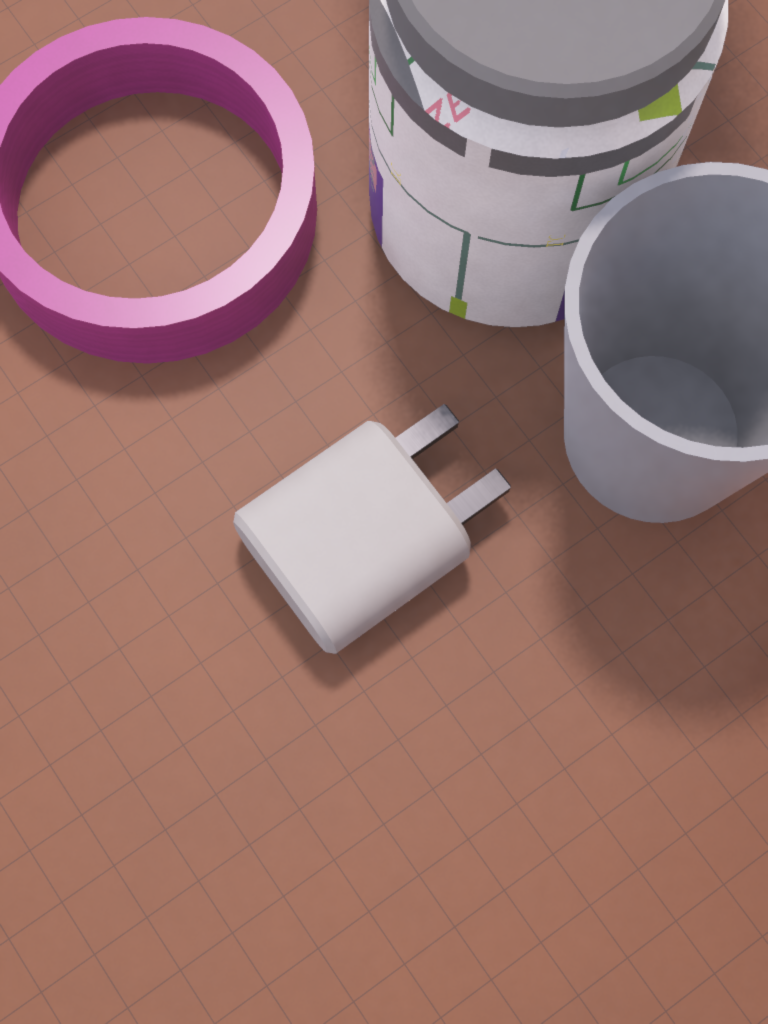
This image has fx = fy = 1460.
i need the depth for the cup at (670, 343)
Roughly 38.8 cm.
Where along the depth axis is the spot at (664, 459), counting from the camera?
The depth is 31.5 cm.
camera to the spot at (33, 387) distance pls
Its depth is about 39.5 cm.
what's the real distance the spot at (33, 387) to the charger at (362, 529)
Somewhere around 10.3 cm.
